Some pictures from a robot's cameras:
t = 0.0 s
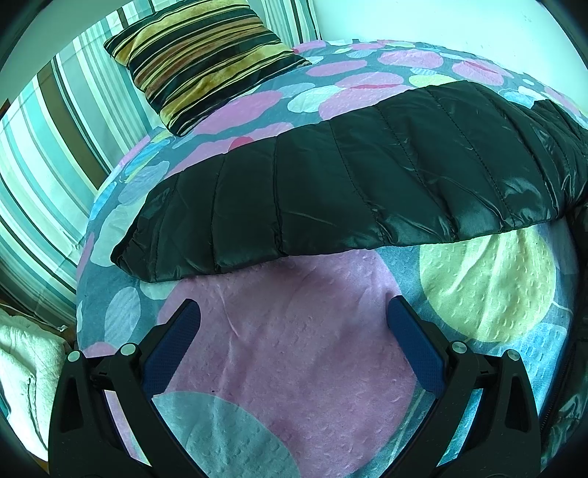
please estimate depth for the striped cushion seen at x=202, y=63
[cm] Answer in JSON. {"answer_cm": 36.9}
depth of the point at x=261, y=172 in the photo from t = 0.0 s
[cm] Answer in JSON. {"answer_cm": 15.4}
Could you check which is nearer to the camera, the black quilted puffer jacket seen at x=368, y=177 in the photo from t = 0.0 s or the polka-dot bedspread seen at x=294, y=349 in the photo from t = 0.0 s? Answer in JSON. {"answer": "polka-dot bedspread"}
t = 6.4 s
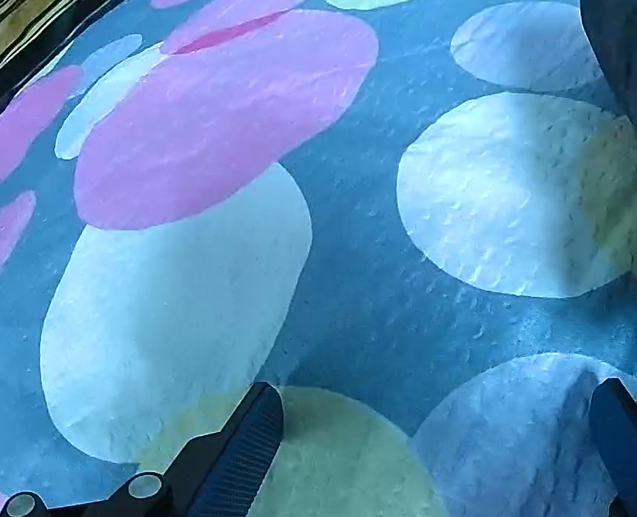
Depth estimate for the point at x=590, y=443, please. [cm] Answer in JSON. {"answer_cm": 9.1}
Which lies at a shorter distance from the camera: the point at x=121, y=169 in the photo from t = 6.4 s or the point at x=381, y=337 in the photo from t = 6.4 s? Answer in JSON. {"answer": "point at x=381, y=337 in the photo from t = 6.4 s"}
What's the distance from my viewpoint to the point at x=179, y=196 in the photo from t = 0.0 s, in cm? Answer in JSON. {"answer_cm": 16.5}
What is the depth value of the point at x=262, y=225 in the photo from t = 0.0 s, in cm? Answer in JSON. {"answer_cm": 12.9}
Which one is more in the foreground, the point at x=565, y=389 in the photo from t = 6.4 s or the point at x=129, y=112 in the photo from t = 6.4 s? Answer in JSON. {"answer": "point at x=565, y=389 in the photo from t = 6.4 s"}
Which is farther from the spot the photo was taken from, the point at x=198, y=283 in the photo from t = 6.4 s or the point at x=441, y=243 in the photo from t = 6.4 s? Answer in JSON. {"answer": "point at x=198, y=283 in the photo from t = 6.4 s"}
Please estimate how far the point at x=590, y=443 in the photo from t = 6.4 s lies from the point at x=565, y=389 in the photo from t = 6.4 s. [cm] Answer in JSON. {"answer_cm": 1.5}
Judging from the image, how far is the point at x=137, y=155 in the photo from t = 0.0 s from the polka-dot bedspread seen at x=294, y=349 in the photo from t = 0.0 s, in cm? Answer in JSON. {"answer_cm": 50.8}
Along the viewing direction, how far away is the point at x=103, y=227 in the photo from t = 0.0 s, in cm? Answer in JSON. {"answer_cm": 21.2}
